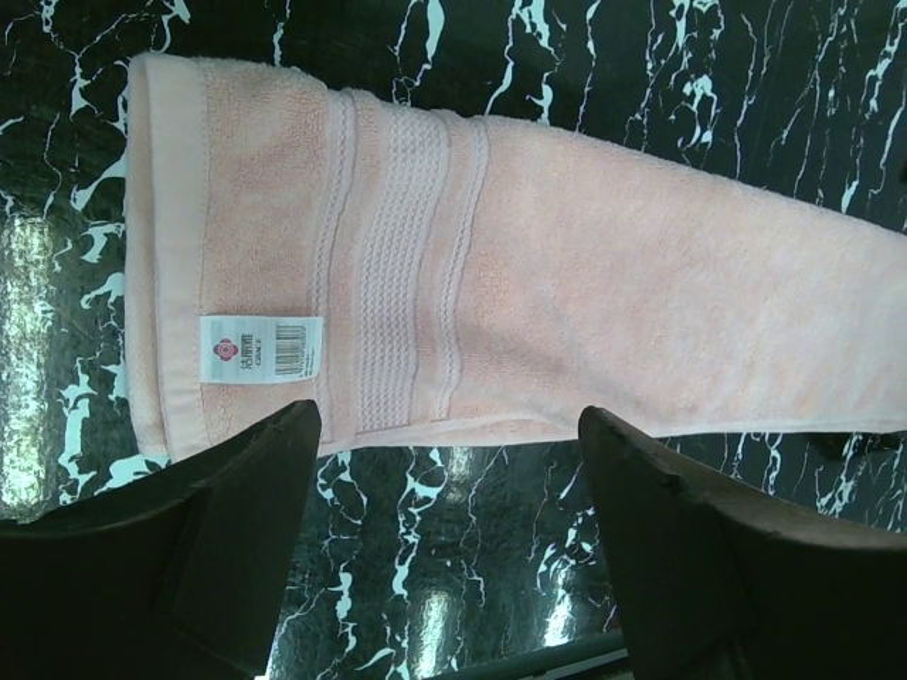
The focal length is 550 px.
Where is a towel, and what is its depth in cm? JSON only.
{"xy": [505, 275], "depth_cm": 27.9}
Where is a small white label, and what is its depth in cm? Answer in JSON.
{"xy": [247, 350], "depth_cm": 23.1}
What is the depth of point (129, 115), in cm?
18.7
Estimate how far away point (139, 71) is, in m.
0.179
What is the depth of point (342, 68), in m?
0.236
